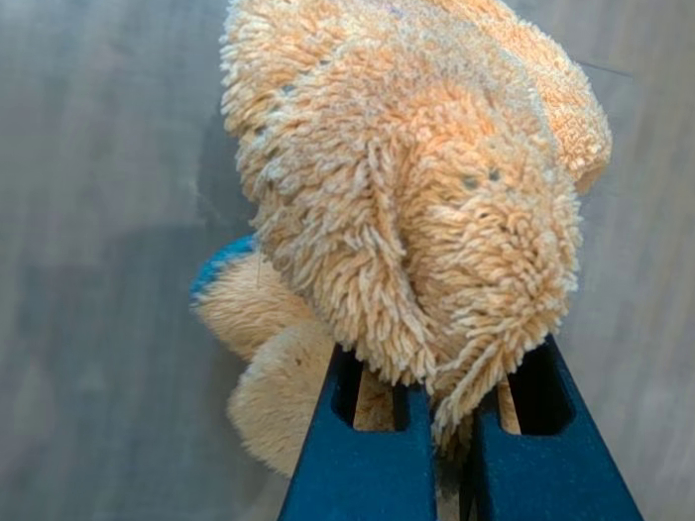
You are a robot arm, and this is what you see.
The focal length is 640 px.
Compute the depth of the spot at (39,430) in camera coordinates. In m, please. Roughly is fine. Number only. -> 0.17
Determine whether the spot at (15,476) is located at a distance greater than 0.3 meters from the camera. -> no
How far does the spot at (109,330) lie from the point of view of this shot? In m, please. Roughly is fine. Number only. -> 0.17
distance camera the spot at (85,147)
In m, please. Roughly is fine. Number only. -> 0.16
